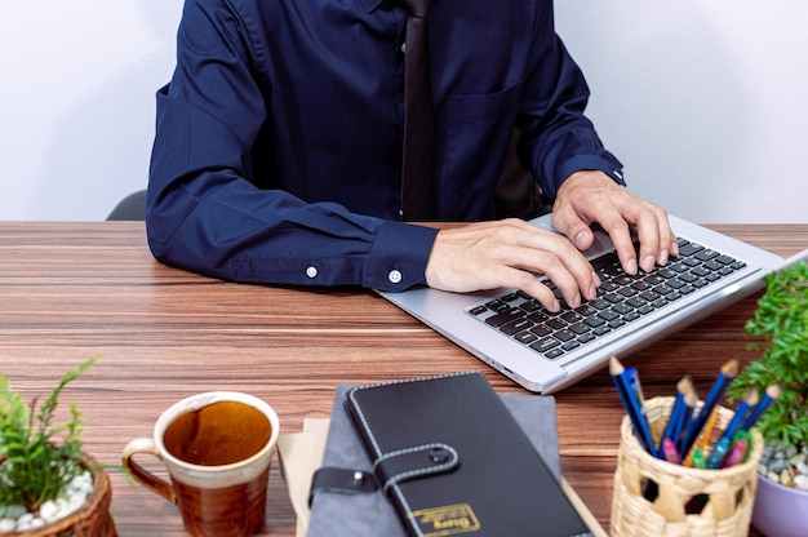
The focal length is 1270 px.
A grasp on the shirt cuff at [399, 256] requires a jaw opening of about 0.06 meters.
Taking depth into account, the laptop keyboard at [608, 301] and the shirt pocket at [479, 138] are 0.47 meters apart.
